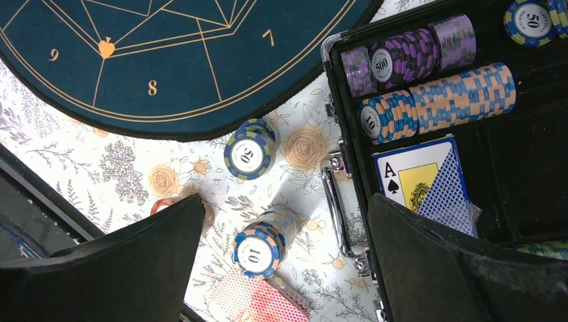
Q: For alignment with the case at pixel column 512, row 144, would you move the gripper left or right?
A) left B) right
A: B) right
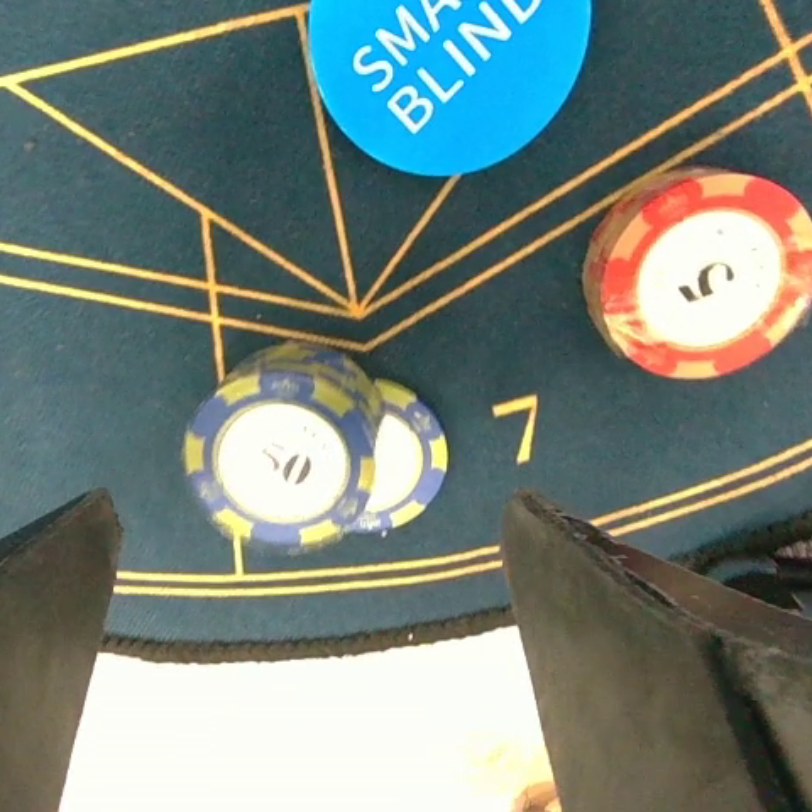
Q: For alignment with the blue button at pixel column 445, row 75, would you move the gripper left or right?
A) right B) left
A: A) right
